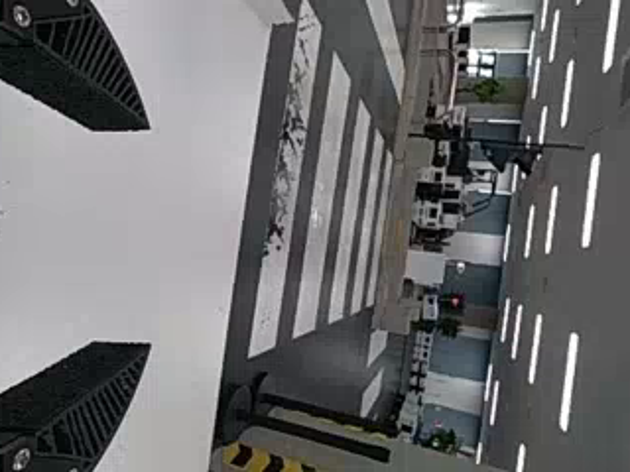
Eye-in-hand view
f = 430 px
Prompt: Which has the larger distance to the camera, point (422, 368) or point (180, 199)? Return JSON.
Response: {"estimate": "point (422, 368)"}

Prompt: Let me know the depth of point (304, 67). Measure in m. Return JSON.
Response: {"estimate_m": 2.77}

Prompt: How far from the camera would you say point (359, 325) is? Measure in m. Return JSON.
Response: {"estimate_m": 5.60}

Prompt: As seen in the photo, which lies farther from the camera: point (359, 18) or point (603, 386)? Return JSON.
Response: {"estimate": "point (603, 386)"}

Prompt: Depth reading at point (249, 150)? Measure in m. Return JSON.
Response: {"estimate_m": 0.67}

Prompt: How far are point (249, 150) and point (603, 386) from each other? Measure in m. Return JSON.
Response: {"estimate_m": 5.20}

